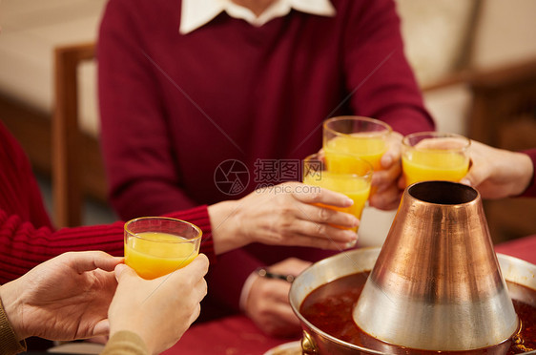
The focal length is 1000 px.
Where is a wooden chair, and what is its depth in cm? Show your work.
Location: (72, 142)
Edges: (69, 47), (76, 224)
Apparent size = sqrt((76 - 69)**2 + (224 - 47)**2) = 177 px
Actual size ~ 29.0 cm
Distance = focal length * actual size / apparent size = 1000 * 29.0 / 177 = 163.8 cm
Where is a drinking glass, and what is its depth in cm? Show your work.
Location: (160, 245)
Edges: (125, 249), (200, 240)
Apparent size = sqrt((200 - 125)**2 + (249 - 240)**2) = 76 px
Actual size ~ 7.4 cm
Distance = focal length * actual size / apparent size = 1000 * 7.4 / 76 = 97.4 cm
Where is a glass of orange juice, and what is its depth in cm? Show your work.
Location: (340, 178)
Edges: (304, 159), (368, 194)
Apparent size = sqrt((368 - 304)**2 + (194 - 159)**2) = 73 px
Actual size ~ 8.7 cm
Distance = focal length * actual size / apparent size = 1000 * 8.7 / 73 = 119.2 cm
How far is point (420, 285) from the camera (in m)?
0.927
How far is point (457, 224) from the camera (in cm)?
92.0
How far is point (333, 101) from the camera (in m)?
1.545
